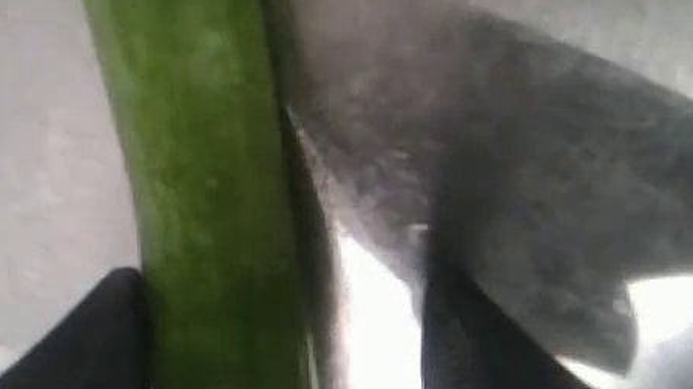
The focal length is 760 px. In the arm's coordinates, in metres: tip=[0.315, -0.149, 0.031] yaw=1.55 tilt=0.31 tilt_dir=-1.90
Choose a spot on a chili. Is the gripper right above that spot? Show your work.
Chili: at (190, 158)
Going straight down, the gripper lands at: (286, 324)
Gap right in the image ≈ -0.010 m
Gap up in the image ≈ 0.031 m
Image right, in the arm's axes = (cos(yaw), sin(yaw)) = (cos(1.55), sin(1.55)) = (0.021, 1.000)
Image up, in the arm's axes = (-sin(yaw), cos(yaw)) = (-1.000, 0.021)
Move = gap right × image right + gap up × image up = -0.010 × (0.021, 1.000) + 0.031 × (-1.000, 0.021) = (-0.031, -0.009) m
Goal = tip + move = (0.315, -0.149) + (-0.031, -0.009) = (0.284, -0.158) m
Length of the move = √((-0.031)² + (-0.009)²) = 0.032 m
Lined up (within 0.02 m)? 0.032 ≥ 0.02, so no
